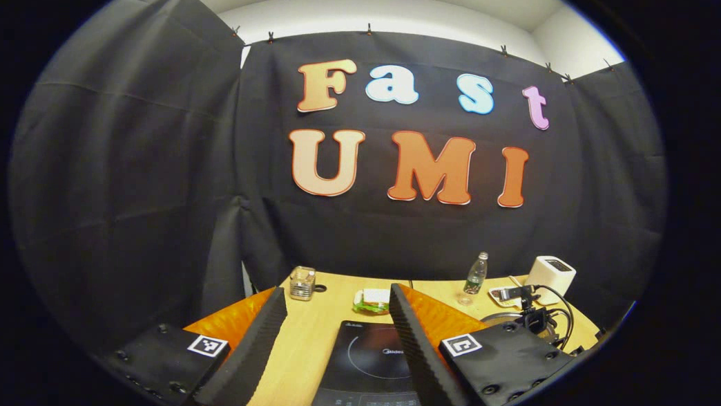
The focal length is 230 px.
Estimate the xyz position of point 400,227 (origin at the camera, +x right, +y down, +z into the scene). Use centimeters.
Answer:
(15.8, 11.2, 86.0)

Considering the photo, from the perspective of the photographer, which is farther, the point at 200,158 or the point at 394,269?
the point at 394,269

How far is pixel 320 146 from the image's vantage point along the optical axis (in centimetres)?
85.5

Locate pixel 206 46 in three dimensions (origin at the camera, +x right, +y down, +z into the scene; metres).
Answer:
(-0.579, -0.691, 0.486)

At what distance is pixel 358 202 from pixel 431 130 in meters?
0.434

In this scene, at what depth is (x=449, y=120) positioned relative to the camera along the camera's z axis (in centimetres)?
78.4

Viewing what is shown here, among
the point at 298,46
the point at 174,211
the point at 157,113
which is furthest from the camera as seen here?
the point at 298,46

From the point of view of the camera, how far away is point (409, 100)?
0.795m

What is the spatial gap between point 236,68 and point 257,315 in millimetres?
1156

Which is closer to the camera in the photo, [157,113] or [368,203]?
[157,113]

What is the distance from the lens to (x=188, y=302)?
55.3cm

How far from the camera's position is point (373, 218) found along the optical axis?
2.843 ft

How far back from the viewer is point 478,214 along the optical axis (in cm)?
82.0

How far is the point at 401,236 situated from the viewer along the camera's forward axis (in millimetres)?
865

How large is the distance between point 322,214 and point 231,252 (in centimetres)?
49.3

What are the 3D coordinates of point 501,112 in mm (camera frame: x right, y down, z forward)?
(638, -431, 752)

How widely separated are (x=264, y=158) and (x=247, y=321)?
93.8 cm

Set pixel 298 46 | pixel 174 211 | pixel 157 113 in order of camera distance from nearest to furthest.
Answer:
pixel 157 113 → pixel 174 211 → pixel 298 46

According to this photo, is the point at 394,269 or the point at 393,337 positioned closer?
the point at 393,337

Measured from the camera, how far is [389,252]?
88.1cm

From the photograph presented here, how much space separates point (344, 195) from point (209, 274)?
2.266 ft

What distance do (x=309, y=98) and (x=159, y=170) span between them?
2.234 ft

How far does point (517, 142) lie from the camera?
766mm
